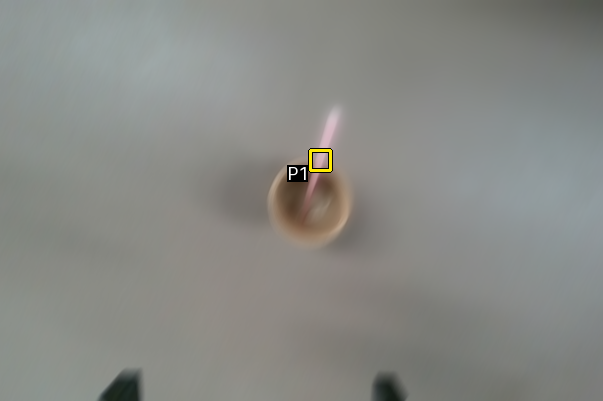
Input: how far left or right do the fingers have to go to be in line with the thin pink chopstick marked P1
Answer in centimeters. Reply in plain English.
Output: The TCP must translate sideways to align with the thin pink chopstick marked P1, by 4.4 cm to the right.
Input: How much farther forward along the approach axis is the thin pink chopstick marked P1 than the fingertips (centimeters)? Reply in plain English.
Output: Along the tool axis, the thin pink chopstick marked P1 sits beyond the tool tip by 21.4 cm.
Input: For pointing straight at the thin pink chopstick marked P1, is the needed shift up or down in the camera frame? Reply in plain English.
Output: Per the wrist feed, pointing the jaws at the thin pink chopstick marked P1 needs a move up.
